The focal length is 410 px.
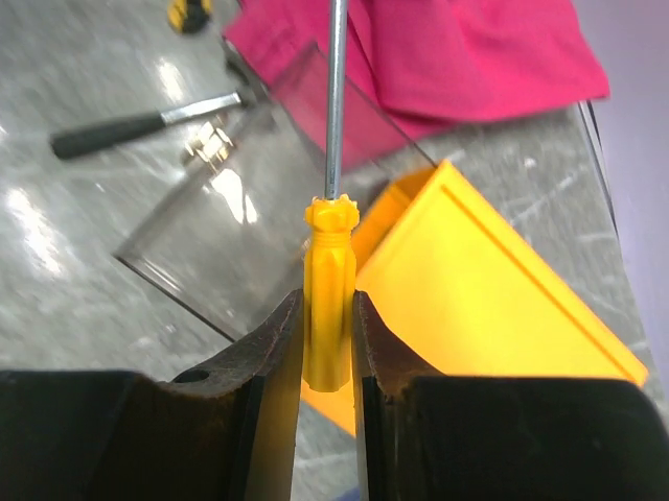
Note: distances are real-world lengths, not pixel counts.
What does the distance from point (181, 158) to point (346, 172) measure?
5.69 inches

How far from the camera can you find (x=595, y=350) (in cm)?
29.5

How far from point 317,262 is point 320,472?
12.30 inches

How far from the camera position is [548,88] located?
39.7 centimetres

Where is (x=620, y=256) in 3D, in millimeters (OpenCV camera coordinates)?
(346, 10, 507)

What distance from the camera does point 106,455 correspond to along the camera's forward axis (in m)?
0.030

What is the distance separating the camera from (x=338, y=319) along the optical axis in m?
0.140

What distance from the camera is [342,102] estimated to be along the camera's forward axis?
0.439 ft

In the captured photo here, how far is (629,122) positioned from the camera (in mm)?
458

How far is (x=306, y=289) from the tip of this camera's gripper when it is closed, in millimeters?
12

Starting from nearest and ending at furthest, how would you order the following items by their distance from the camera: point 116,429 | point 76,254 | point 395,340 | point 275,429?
1. point 116,429
2. point 275,429
3. point 395,340
4. point 76,254

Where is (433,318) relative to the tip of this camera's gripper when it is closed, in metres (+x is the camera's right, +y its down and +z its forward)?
(0.060, 0.024, 0.100)

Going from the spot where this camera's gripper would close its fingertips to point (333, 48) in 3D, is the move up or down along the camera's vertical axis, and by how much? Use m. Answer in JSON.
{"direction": "up", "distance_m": 0.081}

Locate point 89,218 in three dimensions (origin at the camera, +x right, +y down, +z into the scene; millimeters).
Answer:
(-197, -23, 316)

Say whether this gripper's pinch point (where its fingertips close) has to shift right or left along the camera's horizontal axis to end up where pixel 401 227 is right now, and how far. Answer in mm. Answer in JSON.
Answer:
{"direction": "right", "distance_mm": 40}

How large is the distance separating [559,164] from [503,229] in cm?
27.2

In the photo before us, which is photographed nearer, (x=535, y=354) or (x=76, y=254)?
(x=535, y=354)

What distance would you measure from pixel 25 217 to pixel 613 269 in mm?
605

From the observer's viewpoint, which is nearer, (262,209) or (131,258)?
(131,258)

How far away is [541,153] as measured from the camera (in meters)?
0.467

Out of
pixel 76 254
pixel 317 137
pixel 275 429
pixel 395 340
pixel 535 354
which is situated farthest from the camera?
pixel 317 137

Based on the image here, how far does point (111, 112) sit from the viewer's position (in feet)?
1.057

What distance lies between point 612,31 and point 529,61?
0.458 feet

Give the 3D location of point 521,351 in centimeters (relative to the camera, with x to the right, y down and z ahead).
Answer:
(11.8, 6.9, 27.2)

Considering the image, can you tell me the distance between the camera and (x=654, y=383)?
0.524 m

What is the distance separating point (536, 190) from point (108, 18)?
0.445m

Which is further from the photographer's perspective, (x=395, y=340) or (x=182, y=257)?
(x=182, y=257)
